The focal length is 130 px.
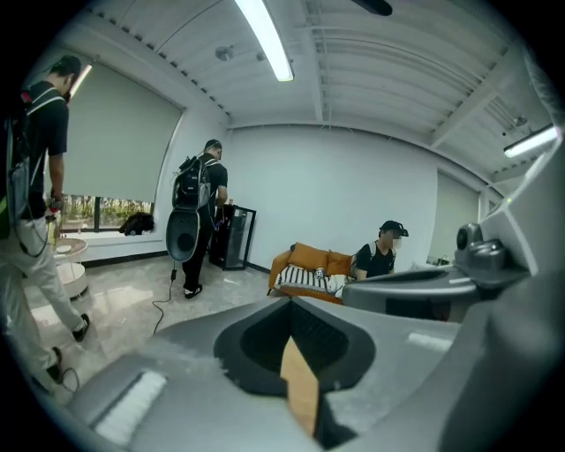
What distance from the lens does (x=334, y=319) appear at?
0.07 meters

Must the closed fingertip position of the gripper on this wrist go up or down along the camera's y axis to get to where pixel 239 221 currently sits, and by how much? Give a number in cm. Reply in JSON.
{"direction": "up", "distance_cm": 20.6}

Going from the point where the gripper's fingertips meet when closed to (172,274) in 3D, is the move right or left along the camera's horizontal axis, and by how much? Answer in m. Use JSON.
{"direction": "left", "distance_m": 1.234}

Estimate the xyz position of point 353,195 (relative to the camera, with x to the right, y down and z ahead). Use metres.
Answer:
(0.984, -0.514, 1.764)

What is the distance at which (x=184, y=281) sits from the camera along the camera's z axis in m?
1.35

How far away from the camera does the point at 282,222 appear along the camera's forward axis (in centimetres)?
207.7

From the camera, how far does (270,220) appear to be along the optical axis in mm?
2133

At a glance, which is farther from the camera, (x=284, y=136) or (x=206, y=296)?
(x=284, y=136)

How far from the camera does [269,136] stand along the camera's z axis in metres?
2.07

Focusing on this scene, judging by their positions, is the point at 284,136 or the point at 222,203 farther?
the point at 284,136

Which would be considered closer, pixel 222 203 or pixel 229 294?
pixel 222 203

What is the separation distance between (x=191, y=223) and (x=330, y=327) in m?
1.29

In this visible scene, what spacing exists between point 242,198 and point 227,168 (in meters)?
0.74

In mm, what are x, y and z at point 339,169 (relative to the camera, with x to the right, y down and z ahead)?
(806, -929, 1800)

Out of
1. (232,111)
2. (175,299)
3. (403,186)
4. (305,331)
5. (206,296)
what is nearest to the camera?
(305,331)

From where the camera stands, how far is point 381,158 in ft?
5.26

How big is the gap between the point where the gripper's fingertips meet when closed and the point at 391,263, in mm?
1532

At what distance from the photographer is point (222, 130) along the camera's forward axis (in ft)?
6.89

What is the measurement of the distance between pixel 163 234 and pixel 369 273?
282.3cm

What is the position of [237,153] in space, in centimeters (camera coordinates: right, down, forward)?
(-92.8, -149.5, 224.7)

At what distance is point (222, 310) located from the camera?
1136 mm

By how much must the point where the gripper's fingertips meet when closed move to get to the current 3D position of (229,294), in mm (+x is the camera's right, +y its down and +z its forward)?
(-665, 699, 1309)

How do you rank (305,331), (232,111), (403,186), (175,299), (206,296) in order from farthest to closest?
1. (232,111)
2. (403,186)
3. (206,296)
4. (175,299)
5. (305,331)

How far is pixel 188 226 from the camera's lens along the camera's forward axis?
1023 mm

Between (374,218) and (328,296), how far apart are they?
1264mm

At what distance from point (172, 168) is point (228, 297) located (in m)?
2.05

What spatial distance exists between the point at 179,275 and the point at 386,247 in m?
2.41
